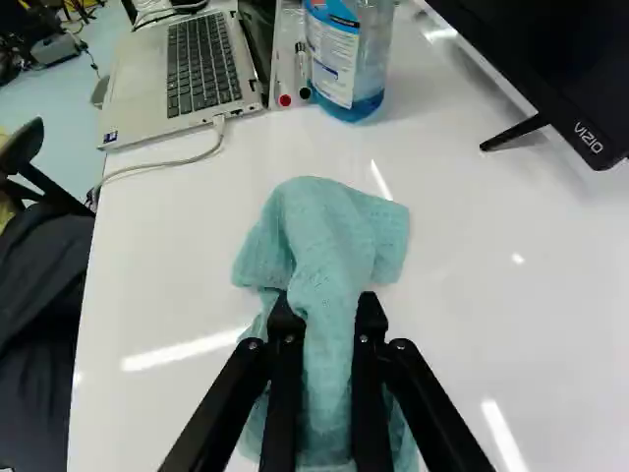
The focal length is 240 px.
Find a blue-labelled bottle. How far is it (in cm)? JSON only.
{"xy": [348, 31], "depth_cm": 21.5}
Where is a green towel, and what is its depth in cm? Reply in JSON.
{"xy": [326, 240], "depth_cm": 12.8}
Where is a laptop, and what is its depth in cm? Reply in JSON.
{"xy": [198, 68], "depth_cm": 35.1}
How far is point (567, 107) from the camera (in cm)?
20.7
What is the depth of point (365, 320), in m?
0.124
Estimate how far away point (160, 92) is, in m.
0.333
